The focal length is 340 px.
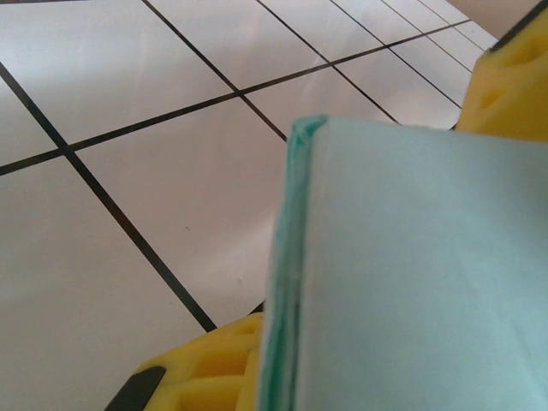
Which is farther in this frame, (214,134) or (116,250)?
(214,134)

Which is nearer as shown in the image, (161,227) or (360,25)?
(161,227)

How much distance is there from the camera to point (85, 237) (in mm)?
121

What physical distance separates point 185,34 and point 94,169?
0.402 ft

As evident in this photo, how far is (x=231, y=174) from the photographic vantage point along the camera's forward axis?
0.534 ft

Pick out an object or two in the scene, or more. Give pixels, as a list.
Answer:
- box [287,257]

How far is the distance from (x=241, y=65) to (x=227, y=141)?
72 mm

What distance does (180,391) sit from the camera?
5.7 cm

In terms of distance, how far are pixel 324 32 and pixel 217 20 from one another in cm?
10.0

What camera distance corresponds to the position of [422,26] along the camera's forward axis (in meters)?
0.399

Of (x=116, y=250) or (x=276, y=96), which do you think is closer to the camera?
(x=116, y=250)

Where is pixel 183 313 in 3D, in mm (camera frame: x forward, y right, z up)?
(119, -31, -37)

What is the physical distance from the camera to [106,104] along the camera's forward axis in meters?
0.158

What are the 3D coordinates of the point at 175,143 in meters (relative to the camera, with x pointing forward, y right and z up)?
(0.160, -0.046, 0.030)

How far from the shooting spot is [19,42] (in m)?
0.160

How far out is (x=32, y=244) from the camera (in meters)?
0.113

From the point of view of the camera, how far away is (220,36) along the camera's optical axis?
0.227m

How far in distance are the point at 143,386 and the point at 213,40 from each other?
0.216 metres
